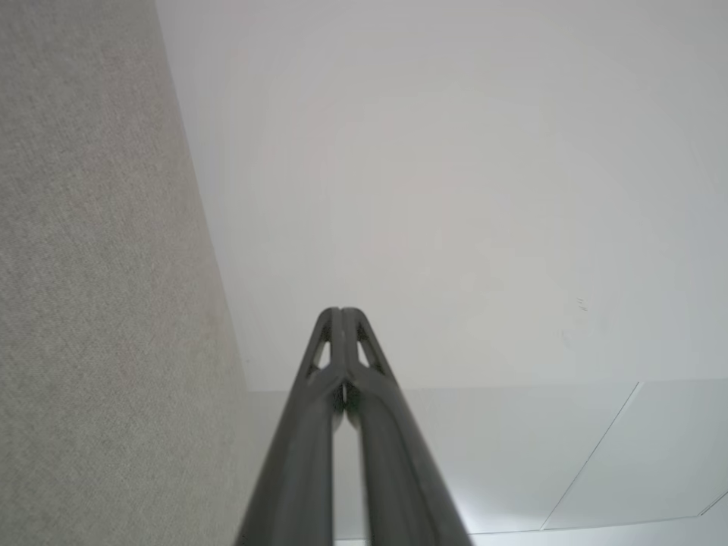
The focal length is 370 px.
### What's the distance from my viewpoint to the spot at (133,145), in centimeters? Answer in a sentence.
The spot at (133,145) is at a depth of 25.2 centimetres.

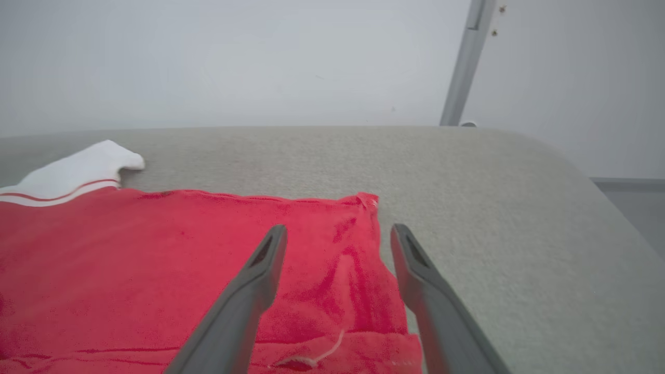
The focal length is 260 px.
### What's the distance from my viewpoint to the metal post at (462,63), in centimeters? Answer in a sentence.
The metal post at (462,63) is at a depth of 49.4 centimetres.

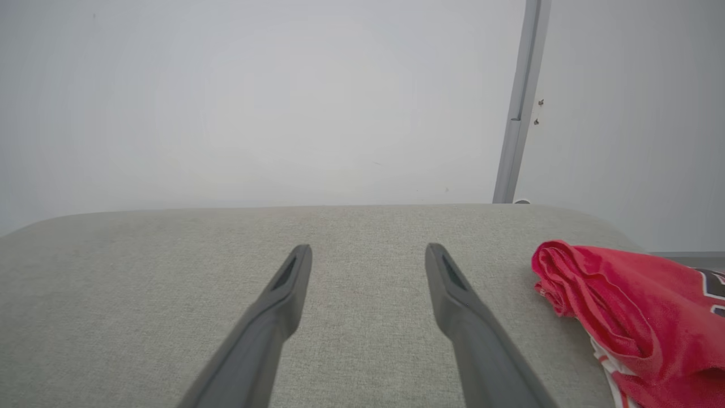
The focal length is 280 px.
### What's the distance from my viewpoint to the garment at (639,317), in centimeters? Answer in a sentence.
The garment at (639,317) is at a depth of 18.7 centimetres.

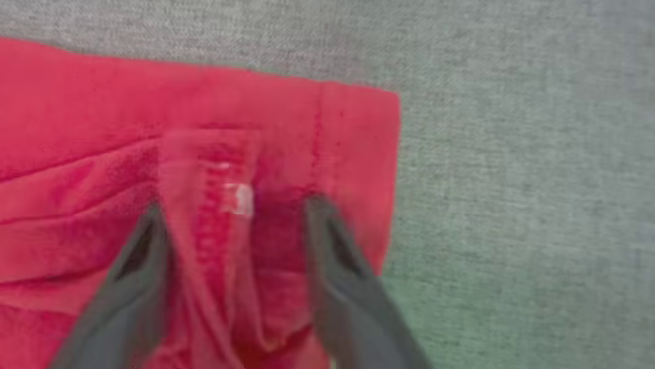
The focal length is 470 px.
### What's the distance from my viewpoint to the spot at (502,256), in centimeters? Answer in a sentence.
The spot at (502,256) is at a depth of 13.3 centimetres.

